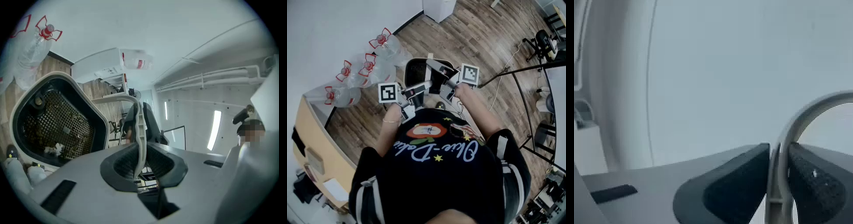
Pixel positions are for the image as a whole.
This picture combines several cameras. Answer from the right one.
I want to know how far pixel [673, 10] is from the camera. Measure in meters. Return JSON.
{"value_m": 1.033}
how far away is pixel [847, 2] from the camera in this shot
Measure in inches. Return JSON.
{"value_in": 18.1}
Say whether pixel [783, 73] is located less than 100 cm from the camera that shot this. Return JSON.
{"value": true}
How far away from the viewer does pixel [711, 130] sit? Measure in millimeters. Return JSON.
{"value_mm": 1085}
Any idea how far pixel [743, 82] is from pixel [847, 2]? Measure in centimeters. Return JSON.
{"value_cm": 76.7}
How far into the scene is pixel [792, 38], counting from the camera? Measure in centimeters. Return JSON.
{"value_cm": 67.6}
